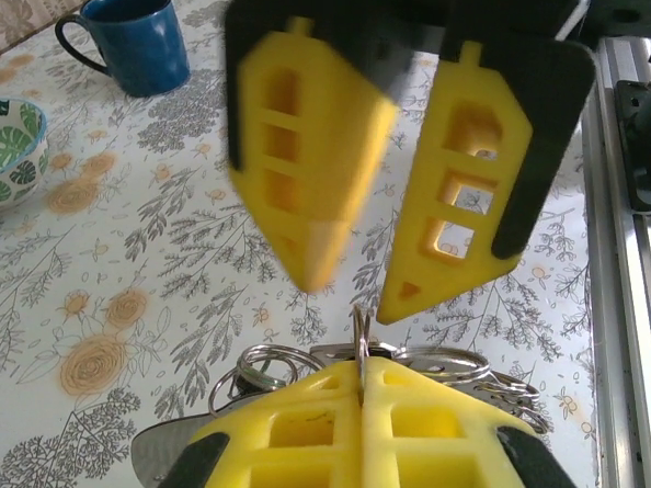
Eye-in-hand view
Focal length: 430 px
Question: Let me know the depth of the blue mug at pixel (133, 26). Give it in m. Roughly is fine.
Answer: About 0.41 metres.

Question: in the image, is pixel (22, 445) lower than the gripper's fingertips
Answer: Yep.

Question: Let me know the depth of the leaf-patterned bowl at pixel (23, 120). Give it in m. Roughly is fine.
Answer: About 0.38 metres.

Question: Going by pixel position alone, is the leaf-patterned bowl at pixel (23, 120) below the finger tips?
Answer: Nope.

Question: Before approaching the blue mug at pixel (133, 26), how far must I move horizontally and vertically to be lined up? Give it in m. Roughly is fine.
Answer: 0.22 metres to the left; 0.07 metres up.

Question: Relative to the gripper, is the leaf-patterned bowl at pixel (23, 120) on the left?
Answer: Yep.

